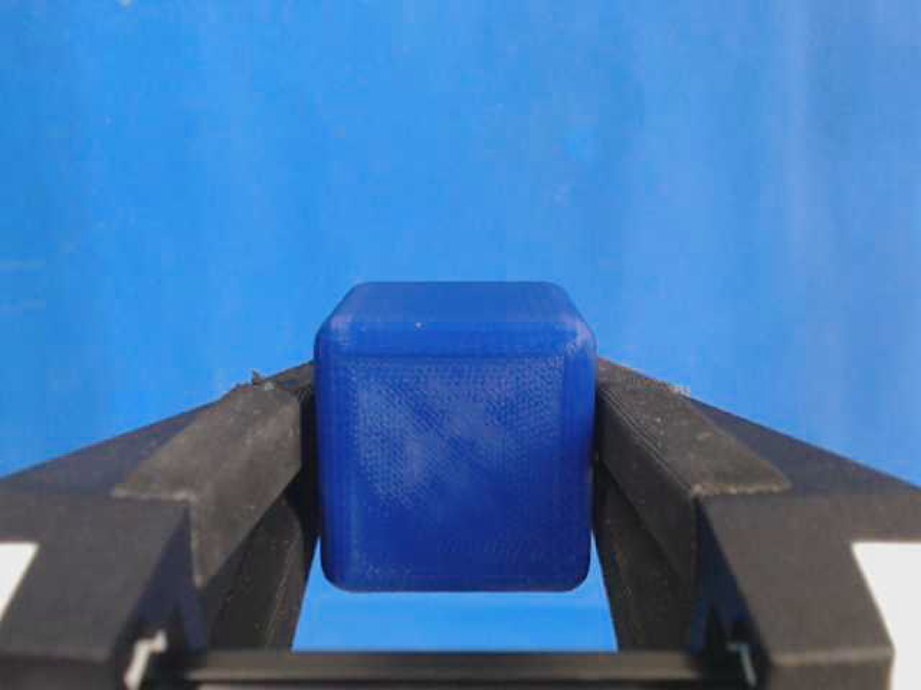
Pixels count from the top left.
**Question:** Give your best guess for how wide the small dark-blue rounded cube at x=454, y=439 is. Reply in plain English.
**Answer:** Best guess: 3.9 centimetres.

